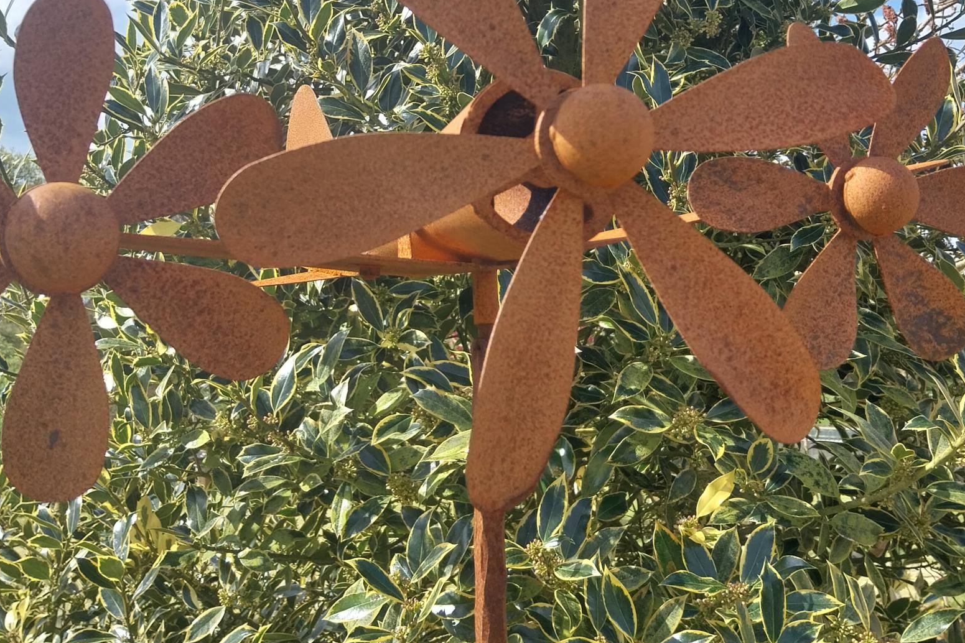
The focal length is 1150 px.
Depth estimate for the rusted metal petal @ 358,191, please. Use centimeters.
71.3cm
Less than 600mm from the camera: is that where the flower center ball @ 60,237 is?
No
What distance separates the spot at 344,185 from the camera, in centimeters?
70.9cm
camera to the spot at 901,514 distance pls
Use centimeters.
113.3cm
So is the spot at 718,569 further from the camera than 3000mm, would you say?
No
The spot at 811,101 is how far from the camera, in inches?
33.4in
